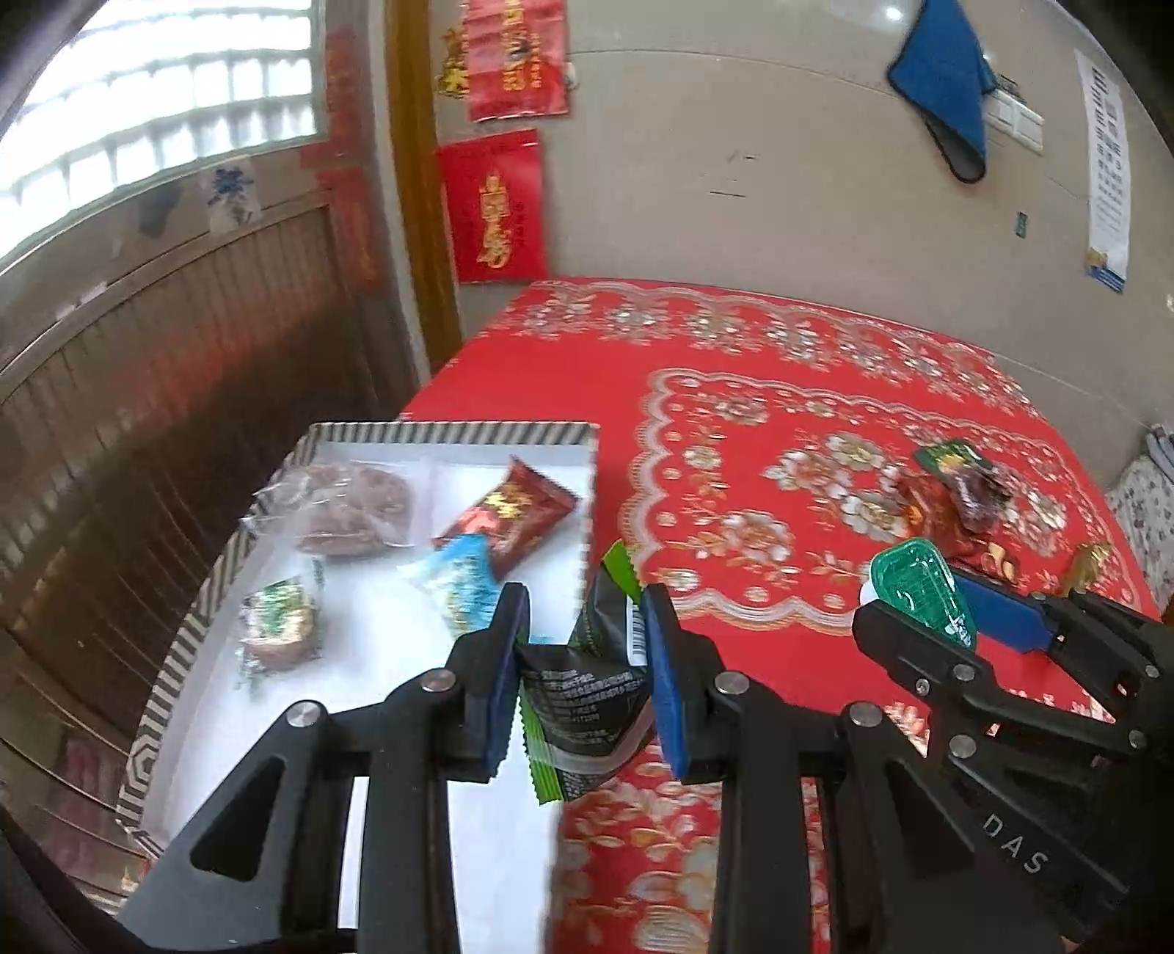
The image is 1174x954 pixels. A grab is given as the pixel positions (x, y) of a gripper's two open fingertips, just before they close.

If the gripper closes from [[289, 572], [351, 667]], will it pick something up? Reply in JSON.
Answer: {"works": false, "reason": "blocked"}

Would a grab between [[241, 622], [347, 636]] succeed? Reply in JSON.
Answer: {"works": true}

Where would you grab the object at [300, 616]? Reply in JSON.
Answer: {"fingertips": [[230, 667], [343, 595]]}

